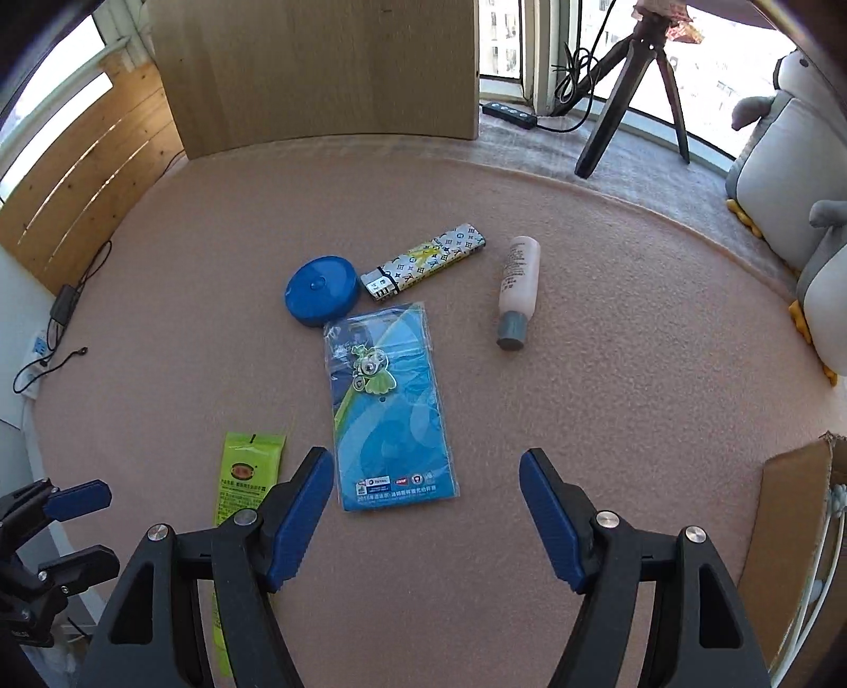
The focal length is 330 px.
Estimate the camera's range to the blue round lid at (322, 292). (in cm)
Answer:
19.2 centimeters.
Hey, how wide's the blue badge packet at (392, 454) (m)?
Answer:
0.056 meters.
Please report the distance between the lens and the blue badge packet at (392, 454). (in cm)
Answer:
15.6 centimeters.
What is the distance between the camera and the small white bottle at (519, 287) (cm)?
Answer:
16.9 centimeters.
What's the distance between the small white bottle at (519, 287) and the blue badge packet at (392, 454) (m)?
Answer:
0.110 meters.
